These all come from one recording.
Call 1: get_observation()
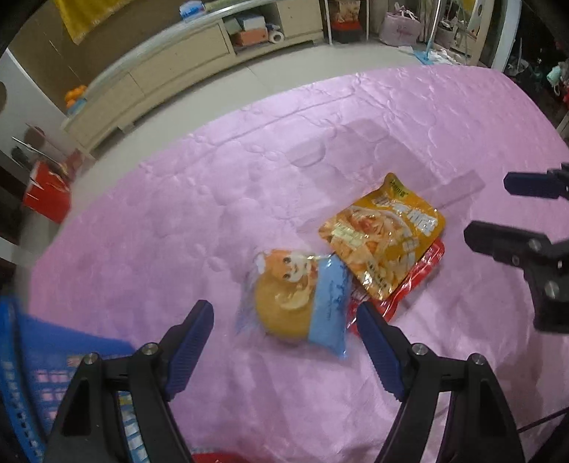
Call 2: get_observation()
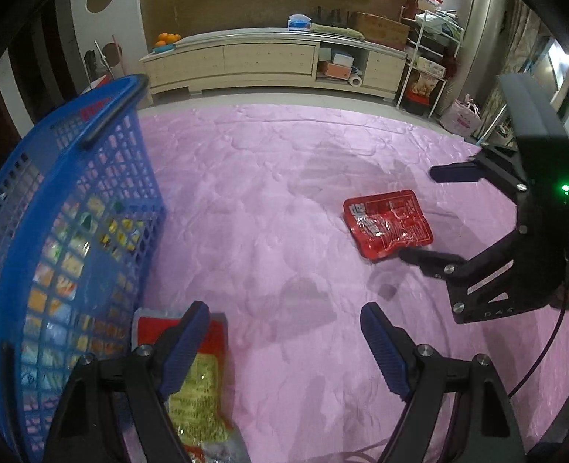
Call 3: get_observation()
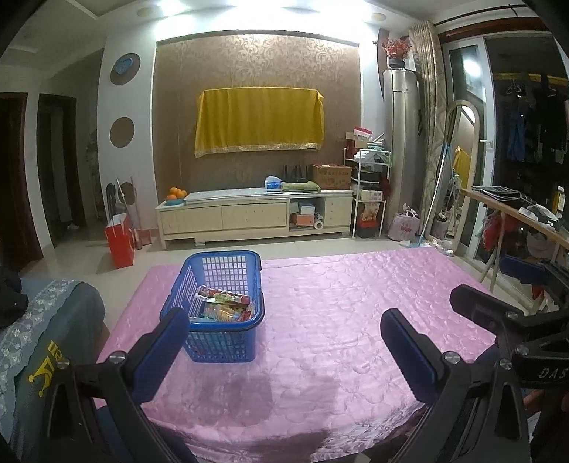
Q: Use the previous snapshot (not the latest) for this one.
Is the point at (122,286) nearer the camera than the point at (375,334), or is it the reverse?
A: the point at (375,334)
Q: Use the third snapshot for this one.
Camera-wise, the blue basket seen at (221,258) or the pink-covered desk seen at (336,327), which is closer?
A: the pink-covered desk
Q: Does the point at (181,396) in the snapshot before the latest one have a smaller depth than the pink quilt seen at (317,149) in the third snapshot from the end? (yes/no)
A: yes
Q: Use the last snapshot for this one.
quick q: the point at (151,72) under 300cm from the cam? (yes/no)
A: yes
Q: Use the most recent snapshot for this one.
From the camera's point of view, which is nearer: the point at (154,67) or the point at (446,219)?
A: the point at (154,67)
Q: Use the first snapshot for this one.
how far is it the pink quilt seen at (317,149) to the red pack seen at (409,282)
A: approx. 13.2cm
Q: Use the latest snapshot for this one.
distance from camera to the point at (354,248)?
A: approx. 181.8cm
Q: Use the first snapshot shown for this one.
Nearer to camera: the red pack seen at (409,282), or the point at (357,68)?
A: the red pack seen at (409,282)
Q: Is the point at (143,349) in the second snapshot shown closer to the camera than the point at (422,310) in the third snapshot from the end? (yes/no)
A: yes
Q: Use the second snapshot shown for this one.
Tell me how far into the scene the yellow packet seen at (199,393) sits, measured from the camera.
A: approx. 10.8cm
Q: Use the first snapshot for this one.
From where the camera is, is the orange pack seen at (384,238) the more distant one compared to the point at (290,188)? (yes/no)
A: no
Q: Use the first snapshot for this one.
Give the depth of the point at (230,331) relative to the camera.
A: approx. 14.4cm
